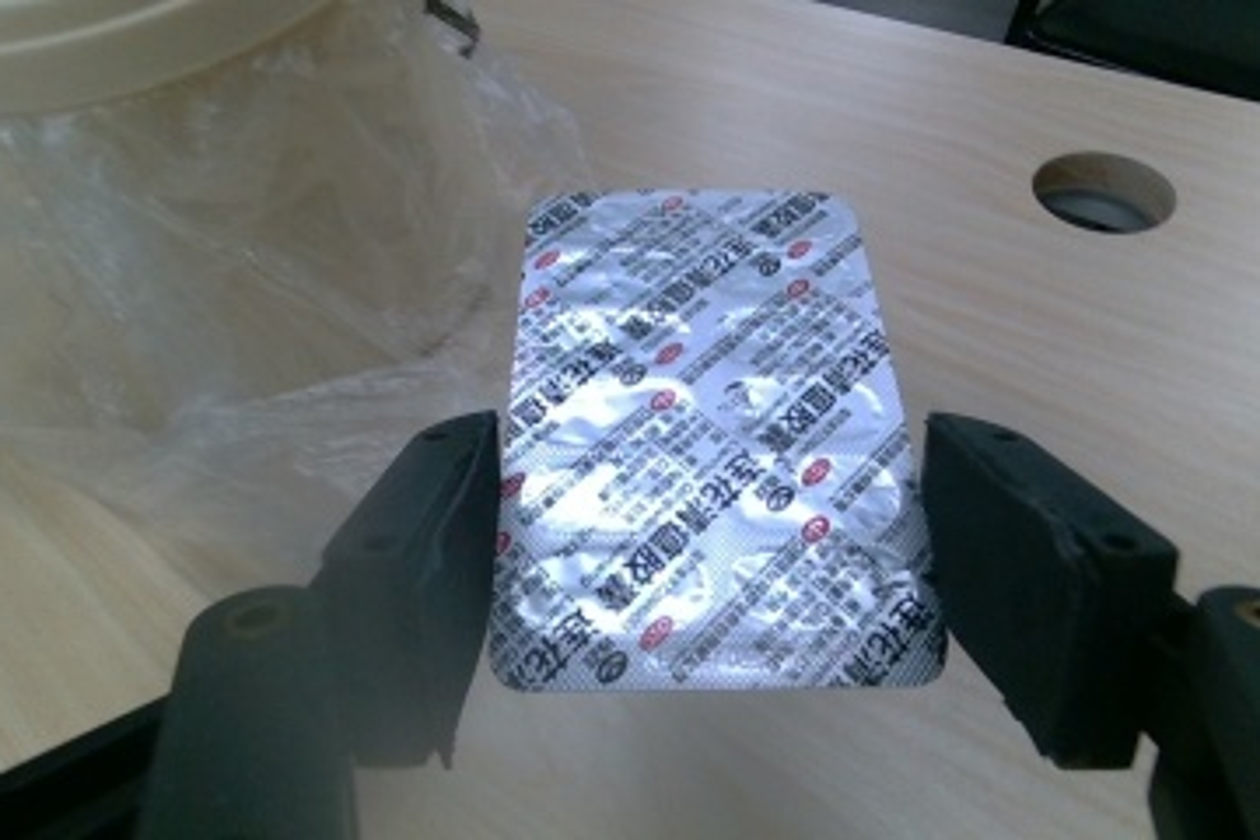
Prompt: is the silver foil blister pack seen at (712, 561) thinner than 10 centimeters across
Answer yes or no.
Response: yes

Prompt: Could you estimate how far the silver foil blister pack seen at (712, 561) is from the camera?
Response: Depth: 3.3 inches.

